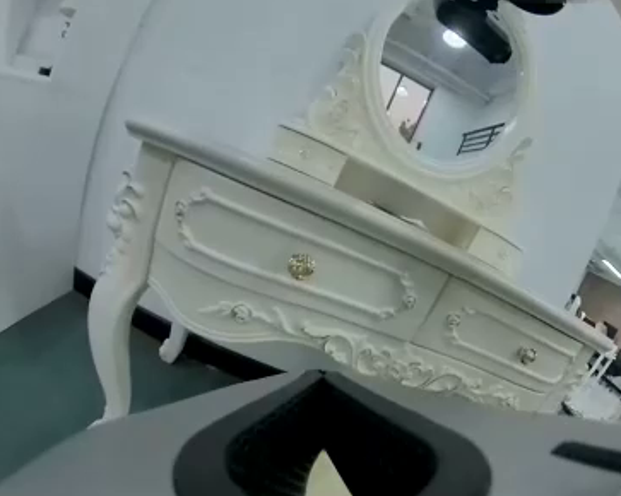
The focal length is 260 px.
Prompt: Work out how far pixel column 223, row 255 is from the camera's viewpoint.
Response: About 31 cm.

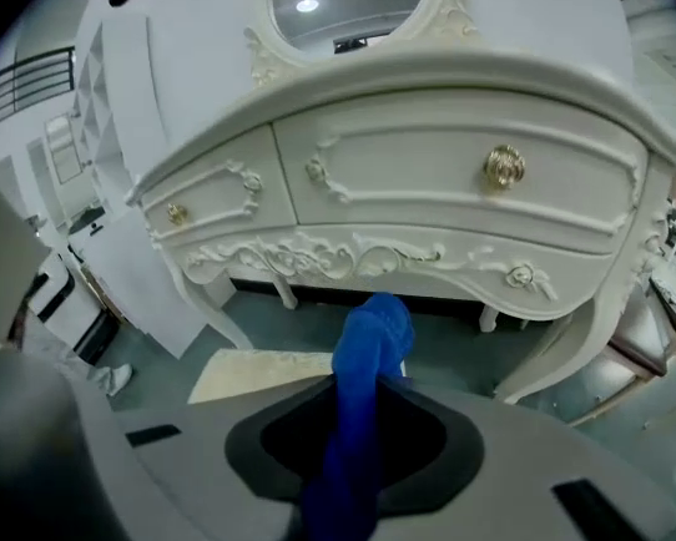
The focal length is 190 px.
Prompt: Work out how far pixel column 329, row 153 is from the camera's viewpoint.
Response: About 16 cm.

